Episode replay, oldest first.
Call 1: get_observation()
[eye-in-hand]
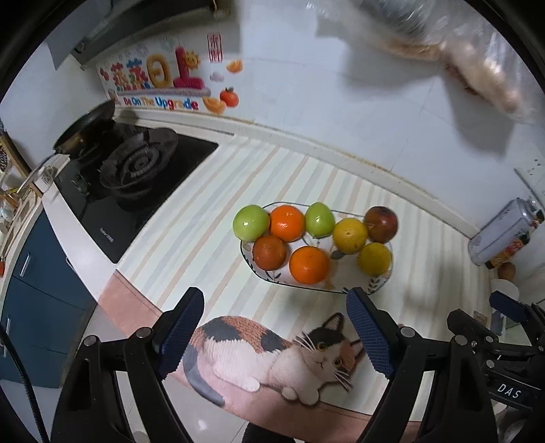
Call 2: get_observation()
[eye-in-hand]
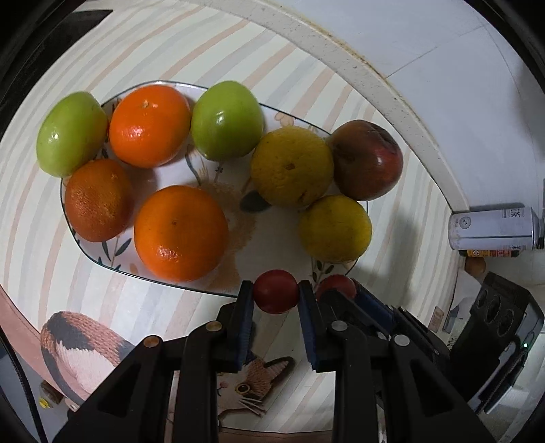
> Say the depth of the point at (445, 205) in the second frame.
The depth is 32.5 centimeters.
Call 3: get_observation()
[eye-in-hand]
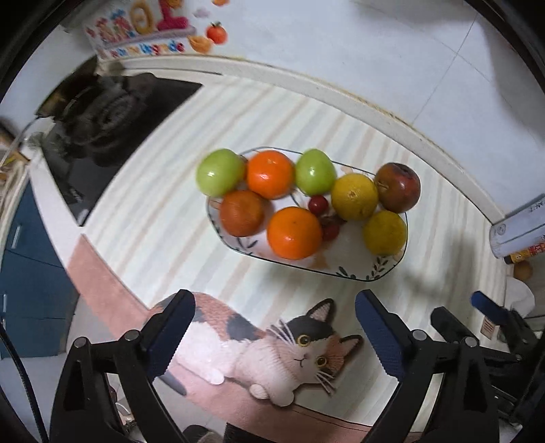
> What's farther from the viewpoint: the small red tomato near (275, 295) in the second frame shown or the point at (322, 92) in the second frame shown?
The point at (322, 92) in the second frame shown is further.
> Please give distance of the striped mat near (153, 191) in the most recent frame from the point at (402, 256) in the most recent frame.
Roughly 38.8 centimeters.
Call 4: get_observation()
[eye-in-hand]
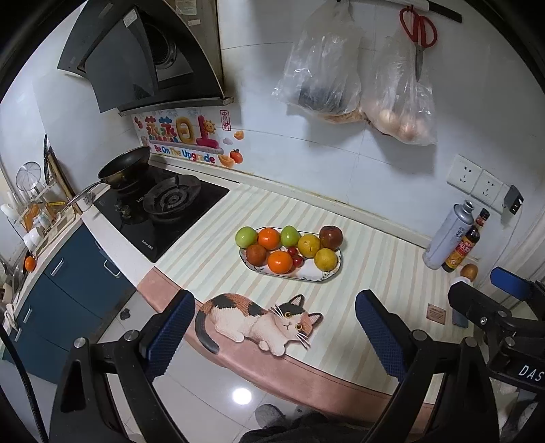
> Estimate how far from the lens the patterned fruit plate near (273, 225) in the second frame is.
18.2 centimeters, roughly.
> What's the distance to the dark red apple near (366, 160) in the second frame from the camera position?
13.2 centimeters or so.
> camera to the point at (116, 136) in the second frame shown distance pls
Roughly 9.8 centimeters from the viewpoint.
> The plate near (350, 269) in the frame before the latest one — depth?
Somewhere near 25.0 centimeters.
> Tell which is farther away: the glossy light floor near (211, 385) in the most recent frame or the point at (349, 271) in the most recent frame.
The glossy light floor near (211, 385) in the most recent frame is the farther one.
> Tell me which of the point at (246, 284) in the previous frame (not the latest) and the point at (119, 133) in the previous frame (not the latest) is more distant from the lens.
The farther one is the point at (119, 133) in the previous frame (not the latest).
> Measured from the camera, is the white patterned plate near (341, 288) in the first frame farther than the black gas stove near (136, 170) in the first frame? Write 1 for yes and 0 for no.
0
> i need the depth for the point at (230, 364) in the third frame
The point at (230, 364) in the third frame sits about 22.8 centimeters away.
